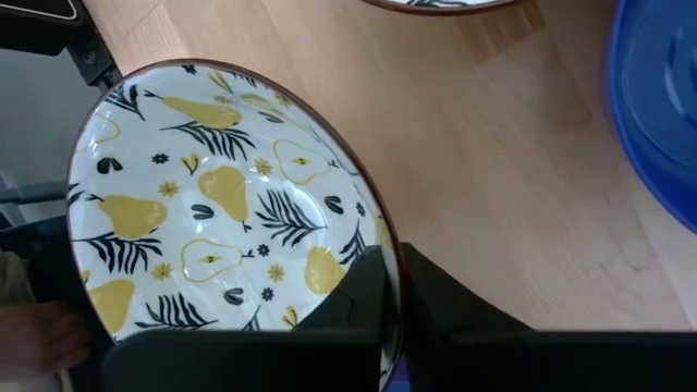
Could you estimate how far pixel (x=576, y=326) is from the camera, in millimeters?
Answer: 147 millimeters from the camera.
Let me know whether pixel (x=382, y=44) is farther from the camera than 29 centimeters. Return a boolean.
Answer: False
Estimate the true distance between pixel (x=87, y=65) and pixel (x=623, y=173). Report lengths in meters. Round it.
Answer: Roughly 0.27 meters in a straight line.
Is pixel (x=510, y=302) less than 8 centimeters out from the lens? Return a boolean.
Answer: False
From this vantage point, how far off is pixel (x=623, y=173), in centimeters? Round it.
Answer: Around 13 centimeters.
